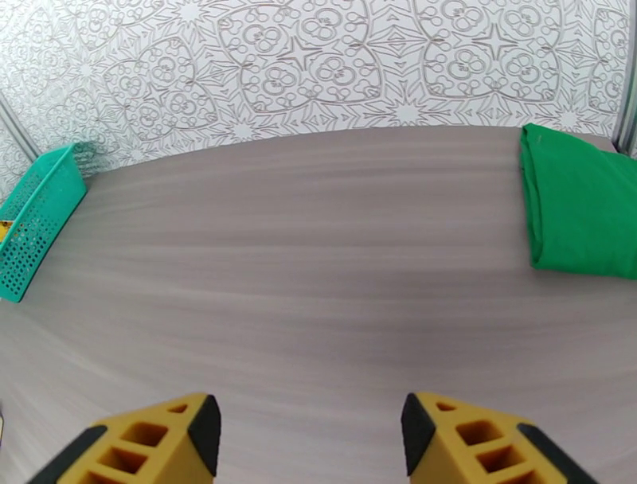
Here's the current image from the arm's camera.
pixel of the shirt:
(581,208)
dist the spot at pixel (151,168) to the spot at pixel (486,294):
523 mm
